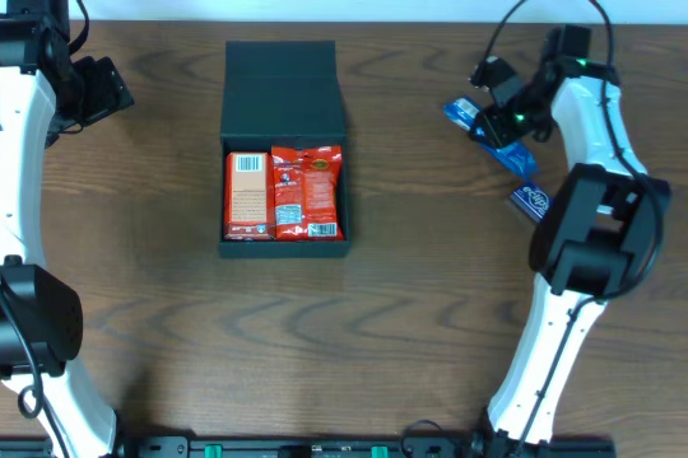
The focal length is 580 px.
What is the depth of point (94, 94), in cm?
69.5
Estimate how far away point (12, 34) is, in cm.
51.1
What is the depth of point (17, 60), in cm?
50.2
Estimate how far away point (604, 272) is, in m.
0.594
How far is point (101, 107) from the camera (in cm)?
69.5
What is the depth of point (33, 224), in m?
0.487
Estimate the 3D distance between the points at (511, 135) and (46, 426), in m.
0.749
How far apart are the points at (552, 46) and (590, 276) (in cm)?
37.2
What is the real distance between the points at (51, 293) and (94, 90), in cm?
31.6
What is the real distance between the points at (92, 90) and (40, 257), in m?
0.287
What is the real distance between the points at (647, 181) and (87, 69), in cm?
62.2
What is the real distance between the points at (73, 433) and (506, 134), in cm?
72.4
